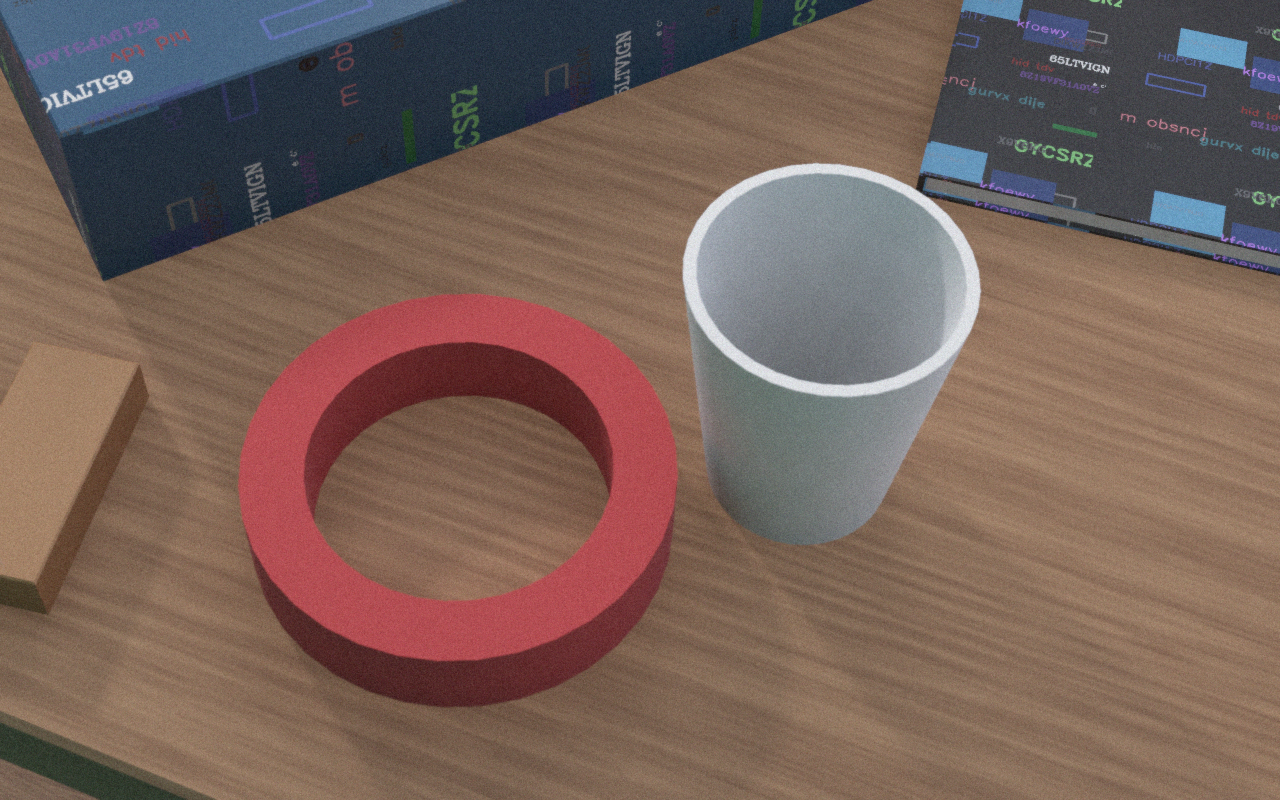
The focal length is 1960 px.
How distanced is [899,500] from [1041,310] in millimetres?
78

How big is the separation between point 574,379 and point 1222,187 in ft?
0.666

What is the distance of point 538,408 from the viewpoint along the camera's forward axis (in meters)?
0.520

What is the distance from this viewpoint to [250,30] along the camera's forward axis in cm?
51.7

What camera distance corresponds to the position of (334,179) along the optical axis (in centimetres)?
55.5

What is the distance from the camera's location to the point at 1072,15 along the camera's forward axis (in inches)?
23.70

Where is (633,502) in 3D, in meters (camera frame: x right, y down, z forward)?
(-0.002, 0.025, 0.478)

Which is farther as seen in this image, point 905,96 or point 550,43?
point 905,96

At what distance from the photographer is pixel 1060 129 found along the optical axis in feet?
1.884

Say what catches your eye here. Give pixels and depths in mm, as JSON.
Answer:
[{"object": "block", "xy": [58, 462], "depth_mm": 489}, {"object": "cup", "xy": [827, 317], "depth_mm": 501}]

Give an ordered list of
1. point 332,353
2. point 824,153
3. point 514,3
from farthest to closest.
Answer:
1. point 824,153
2. point 514,3
3. point 332,353

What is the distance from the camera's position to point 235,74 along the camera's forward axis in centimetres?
50.8

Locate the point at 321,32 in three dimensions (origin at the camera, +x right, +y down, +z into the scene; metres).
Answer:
(-0.084, -0.097, 0.517)

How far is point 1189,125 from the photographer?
0.577m

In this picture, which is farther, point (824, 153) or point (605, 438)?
point (824, 153)

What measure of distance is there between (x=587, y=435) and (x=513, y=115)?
11.4cm

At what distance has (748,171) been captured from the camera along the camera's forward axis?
573 mm

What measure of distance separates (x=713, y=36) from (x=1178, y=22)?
144mm
